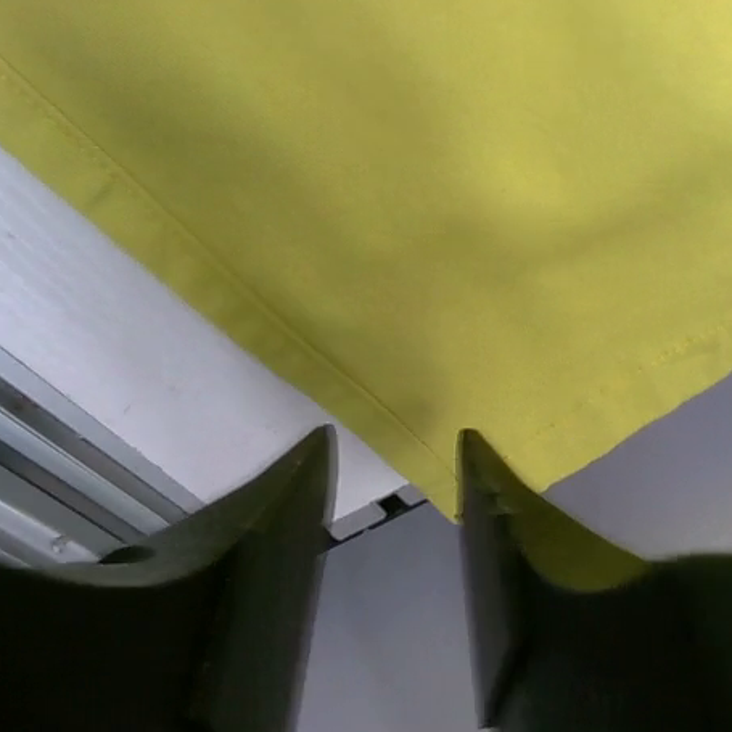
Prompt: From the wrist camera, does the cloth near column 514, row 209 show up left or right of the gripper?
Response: right

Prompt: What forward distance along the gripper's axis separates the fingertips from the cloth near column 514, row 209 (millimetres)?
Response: around 30 mm

